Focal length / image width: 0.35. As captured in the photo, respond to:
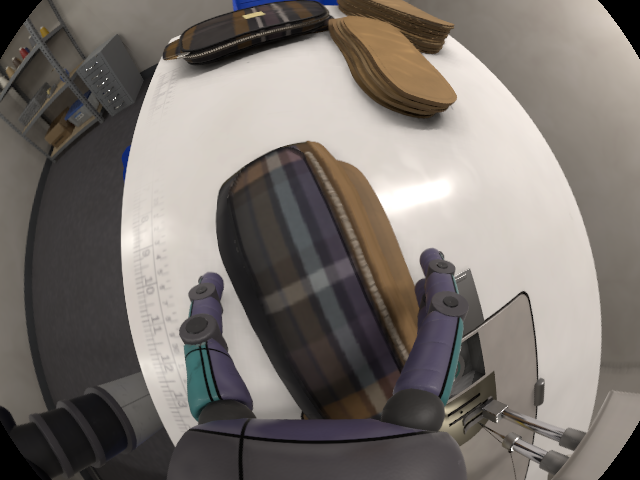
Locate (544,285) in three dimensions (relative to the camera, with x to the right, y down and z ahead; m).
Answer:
(0.203, 0.041, 0.123)

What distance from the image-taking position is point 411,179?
0.14 meters

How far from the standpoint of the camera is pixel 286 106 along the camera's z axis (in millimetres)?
151

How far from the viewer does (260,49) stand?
17.9cm

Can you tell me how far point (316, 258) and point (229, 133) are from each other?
0.12m

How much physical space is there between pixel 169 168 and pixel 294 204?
0.349 feet

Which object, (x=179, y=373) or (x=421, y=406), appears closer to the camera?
(x=421, y=406)

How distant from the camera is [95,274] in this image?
794mm

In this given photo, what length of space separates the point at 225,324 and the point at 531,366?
0.24m

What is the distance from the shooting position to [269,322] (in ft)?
0.32

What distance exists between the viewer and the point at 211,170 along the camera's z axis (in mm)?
133

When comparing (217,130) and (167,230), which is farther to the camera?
(217,130)

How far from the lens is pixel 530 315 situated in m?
0.12

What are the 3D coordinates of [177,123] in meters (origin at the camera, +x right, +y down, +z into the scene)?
(-0.123, -0.101, 0.145)

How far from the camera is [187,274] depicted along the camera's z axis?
0.12 m

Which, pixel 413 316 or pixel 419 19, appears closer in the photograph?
pixel 413 316

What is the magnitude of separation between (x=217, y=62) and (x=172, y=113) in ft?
0.29

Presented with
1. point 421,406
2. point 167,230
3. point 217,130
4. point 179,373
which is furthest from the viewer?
point 217,130

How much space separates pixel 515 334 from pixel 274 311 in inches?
6.97

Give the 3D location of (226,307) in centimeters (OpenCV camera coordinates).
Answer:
(-5.2, 3.7, 11.2)

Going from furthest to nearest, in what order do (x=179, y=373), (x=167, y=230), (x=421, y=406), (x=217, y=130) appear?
1. (x=217, y=130)
2. (x=167, y=230)
3. (x=179, y=373)
4. (x=421, y=406)

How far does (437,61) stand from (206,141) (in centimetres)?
29.6

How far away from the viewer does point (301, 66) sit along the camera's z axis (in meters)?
0.17
